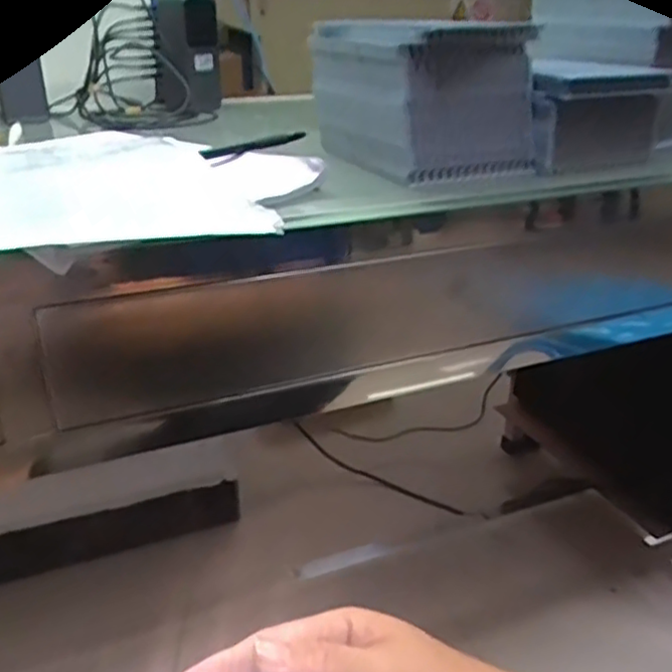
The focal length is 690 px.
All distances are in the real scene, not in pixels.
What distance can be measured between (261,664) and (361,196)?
0.388 m

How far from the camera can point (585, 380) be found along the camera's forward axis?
1.061 meters

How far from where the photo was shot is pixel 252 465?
1.230 m

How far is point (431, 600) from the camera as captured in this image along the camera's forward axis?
1213 millimetres

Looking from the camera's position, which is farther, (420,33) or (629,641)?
(629,641)

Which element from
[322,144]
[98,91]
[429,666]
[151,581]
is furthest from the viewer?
[151,581]

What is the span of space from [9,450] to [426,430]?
1114 millimetres

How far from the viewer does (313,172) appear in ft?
1.618

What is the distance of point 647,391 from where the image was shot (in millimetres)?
992

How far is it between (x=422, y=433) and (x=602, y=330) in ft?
2.389

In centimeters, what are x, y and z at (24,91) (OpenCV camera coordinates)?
(-34.0, -26.7, 75.7)

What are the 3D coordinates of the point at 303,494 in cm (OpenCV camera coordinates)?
(-6.0, 29.1, 127.3)

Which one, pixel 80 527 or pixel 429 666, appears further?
pixel 80 527

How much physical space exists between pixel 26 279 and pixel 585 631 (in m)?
1.076

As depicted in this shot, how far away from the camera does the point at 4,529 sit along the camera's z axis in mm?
1106

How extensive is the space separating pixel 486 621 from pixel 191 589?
0.515 metres

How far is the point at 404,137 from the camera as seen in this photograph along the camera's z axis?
1.653 ft

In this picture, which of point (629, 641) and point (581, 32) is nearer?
point (581, 32)

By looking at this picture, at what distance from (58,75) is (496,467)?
1.114 m

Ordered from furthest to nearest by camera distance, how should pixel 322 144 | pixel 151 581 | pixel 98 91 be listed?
pixel 151 581
pixel 98 91
pixel 322 144

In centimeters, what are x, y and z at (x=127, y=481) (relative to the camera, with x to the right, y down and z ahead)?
(-34.8, 24.2, 115.6)

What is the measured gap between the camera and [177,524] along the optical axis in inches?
47.33

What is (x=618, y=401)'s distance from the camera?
41.40 inches
